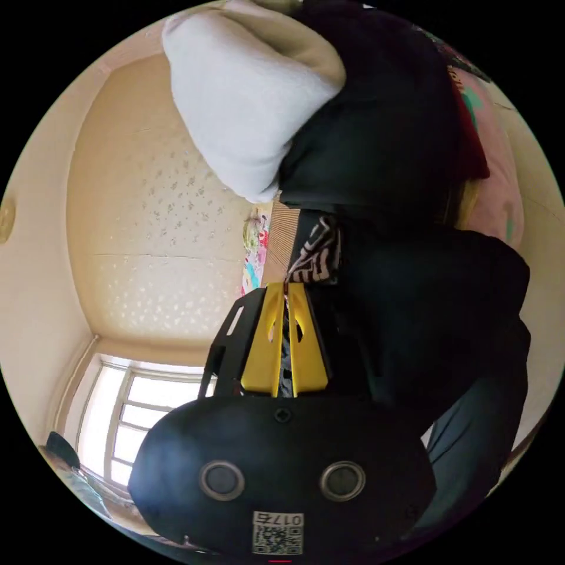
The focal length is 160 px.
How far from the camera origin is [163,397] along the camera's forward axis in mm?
1439

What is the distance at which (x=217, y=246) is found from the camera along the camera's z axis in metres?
1.473

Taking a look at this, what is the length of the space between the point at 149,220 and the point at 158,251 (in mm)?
316

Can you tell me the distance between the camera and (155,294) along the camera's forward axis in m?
1.506

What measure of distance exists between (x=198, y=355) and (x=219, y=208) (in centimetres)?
179.1

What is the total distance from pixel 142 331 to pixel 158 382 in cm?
70.1

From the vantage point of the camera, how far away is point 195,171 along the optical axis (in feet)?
3.552

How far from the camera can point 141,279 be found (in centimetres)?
138.0

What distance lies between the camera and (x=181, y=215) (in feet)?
4.044

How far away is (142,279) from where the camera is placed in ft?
4.533

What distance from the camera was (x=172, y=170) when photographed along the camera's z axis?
3.307 feet

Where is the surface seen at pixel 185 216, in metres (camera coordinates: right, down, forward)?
(-0.869, -0.644, 1.252)

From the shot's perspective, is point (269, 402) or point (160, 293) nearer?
point (269, 402)

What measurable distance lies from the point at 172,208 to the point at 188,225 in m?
0.229

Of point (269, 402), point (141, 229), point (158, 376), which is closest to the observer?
point (269, 402)

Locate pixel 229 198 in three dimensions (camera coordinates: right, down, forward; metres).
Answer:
(-0.458, -0.795, 1.291)

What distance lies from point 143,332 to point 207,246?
149.4 cm

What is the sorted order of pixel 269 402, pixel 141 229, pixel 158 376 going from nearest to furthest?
pixel 269 402 < pixel 141 229 < pixel 158 376

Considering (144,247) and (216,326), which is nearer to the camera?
(144,247)

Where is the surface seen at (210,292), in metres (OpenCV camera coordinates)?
(-0.768, 0.048, 1.693)

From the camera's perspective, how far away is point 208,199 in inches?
48.83

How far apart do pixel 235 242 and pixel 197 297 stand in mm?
749
